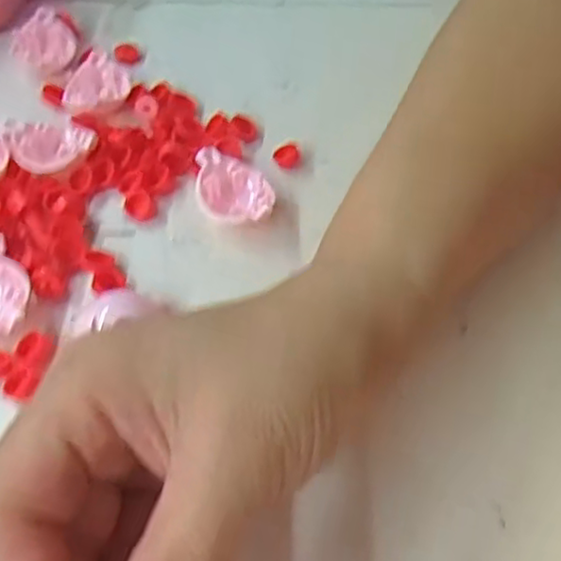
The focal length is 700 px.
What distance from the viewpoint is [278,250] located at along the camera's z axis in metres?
0.285

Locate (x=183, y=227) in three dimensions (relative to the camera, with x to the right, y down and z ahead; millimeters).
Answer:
(-39, -22, 294)

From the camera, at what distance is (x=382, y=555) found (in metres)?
0.211

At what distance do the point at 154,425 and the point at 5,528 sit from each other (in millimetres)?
37

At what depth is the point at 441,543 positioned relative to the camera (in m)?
0.213

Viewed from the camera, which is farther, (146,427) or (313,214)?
(313,214)

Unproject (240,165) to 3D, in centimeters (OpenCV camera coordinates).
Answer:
(-1.6, -4.8, 29.5)

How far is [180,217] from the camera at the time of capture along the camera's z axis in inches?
11.69

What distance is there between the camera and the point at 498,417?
22.6 centimetres

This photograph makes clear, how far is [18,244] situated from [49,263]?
17mm

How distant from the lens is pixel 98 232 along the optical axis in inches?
11.58

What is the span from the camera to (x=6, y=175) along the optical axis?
0.983 feet

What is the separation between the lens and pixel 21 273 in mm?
268

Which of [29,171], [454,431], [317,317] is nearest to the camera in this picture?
[317,317]

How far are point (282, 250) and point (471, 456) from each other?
0.111 metres

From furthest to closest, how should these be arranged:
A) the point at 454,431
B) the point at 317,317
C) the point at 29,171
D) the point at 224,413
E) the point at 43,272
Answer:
the point at 29,171, the point at 43,272, the point at 454,431, the point at 317,317, the point at 224,413

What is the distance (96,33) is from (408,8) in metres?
0.166

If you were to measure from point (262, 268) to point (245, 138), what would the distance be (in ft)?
0.233

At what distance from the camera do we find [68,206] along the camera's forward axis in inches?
11.35

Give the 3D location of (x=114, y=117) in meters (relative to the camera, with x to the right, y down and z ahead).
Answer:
(-0.075, -0.075, 0.330)

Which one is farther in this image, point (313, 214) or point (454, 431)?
point (313, 214)

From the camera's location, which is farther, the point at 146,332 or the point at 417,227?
the point at 417,227
